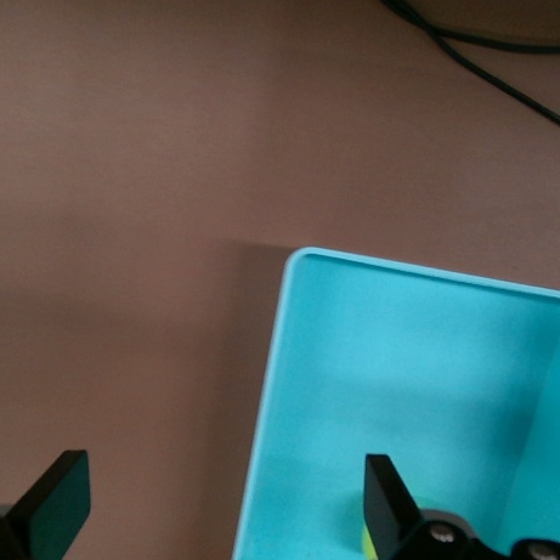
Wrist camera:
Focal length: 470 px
Could you work out how far sideways the hand has to go to line up with the blue bin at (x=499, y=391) in inches? -> right: 8.2
In gripper-forward terms, how far away is the blue bin from the tips in inches? Just the number. -> 8.5
